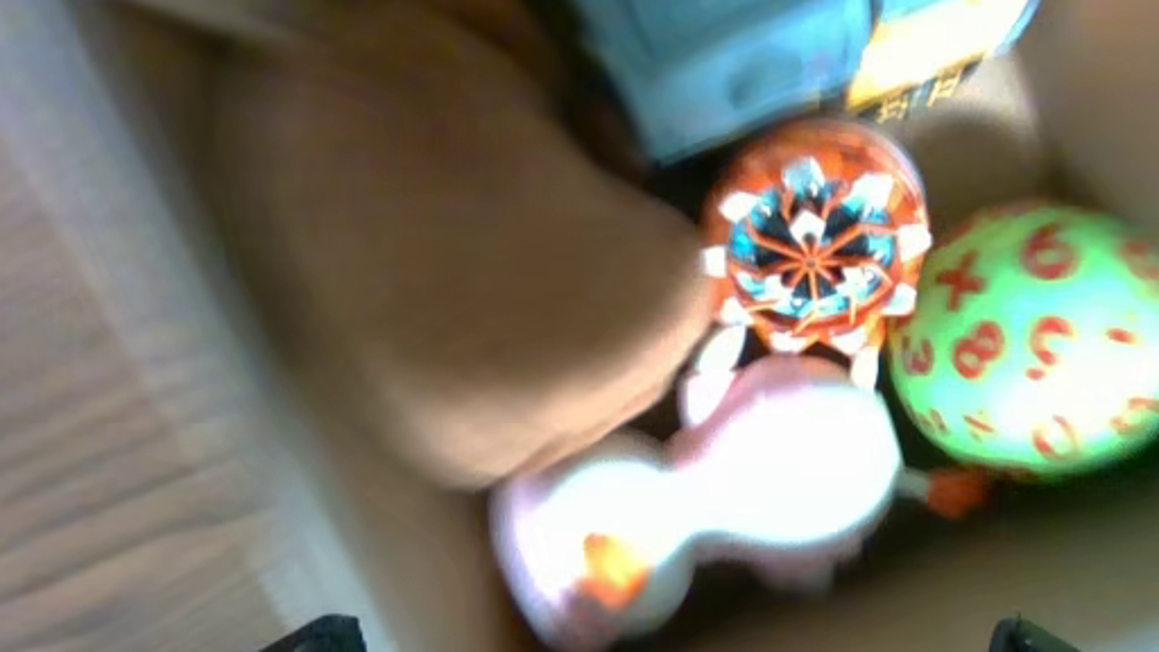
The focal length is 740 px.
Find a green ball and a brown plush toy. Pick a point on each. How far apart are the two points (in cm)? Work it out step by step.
Green ball: pixel (1046, 347), depth ≈ 15.2 cm
Brown plush toy: pixel (487, 270), depth ≈ 14.1 cm
Gap in the image plane ≈ 11.4 cm
Depth gap = 15.2 − 14.1 = 1.1 cm
Total distance = √(gap in the image plane² + depth gap²) = √(11.4² + 1.1²) = 11.5 cm
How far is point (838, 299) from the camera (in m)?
0.167
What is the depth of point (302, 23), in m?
0.136
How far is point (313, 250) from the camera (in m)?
0.135
